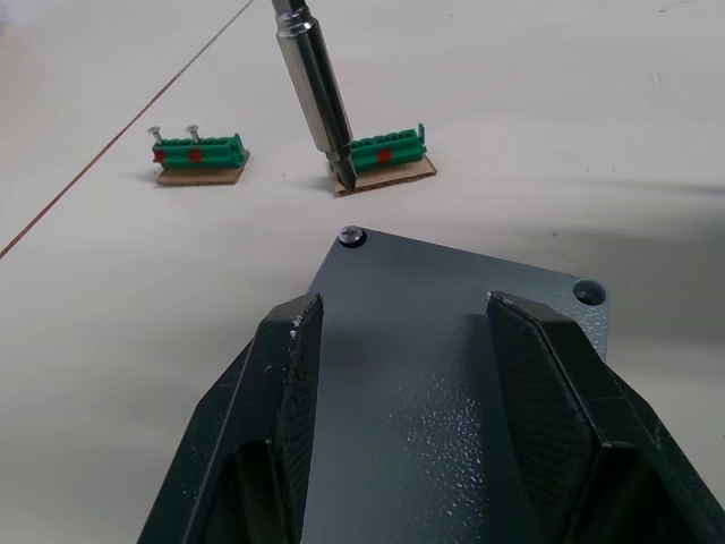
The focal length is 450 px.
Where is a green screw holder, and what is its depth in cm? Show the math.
Position in the image: (397, 147)
Edges: (385, 135), (393, 164)
Apparent size = sqrt((393 - 385)^2 + (164 - 135)^2) = 30 px
Real size ≈ 1.4 cm
Distance = focal length * real size / apparent size = 450 * 1.4 / 30 = 21.0 cm
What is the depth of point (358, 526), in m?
0.082
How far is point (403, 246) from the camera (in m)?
0.122
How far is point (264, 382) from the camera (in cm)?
6.4
